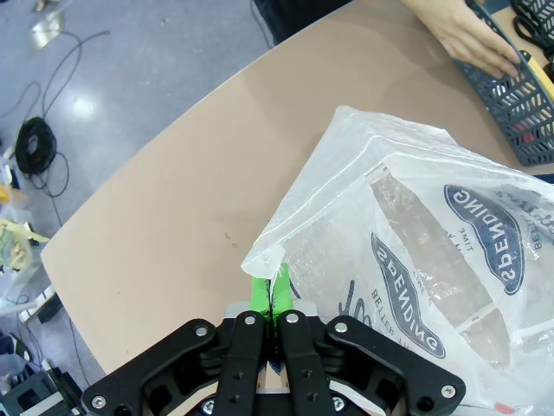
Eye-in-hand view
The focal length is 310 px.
Give me the range from the camera to the spot at (101, 45). In inches, please. A rough figure will do. Spell it out. fifty-six inches
Which one's nearer, the spot at (293, 128) or the spot at (34, 144)? the spot at (293, 128)
Estimate the camera's range to the spot at (204, 18). In inches, please. A rough figure will do. Spell it out. fifty-three inches
How far into the scene is the spot at (114, 197), counting from the camera? In inches, please. A rough figure will do. Spell it out. sixteen inches
how far between the spot at (204, 18) and the spot at (293, 128)
In inches, please. A rough figure will do. Spell it out. fifty-three inches
Any idea how far the spot at (114, 197) is from the spot at (101, 45)? In inches, please. A rough figure will do. Spell it out. sixty-two inches
The spot at (297, 321) is how far from the camera? In inches, please. A rough figure will do. Spell it out. four inches
